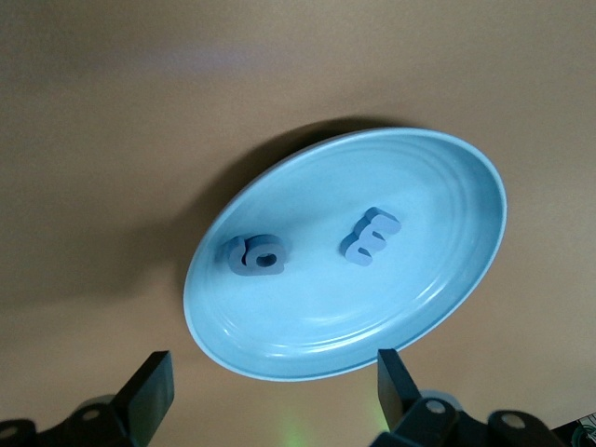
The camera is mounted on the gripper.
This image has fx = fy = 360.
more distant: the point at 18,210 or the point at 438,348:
The point at 438,348
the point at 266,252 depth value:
20 centimeters
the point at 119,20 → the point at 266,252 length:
12 centimeters
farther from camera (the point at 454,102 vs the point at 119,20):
The point at 454,102
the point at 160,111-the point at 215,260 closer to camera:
The point at 160,111
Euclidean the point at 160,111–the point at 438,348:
33 centimeters
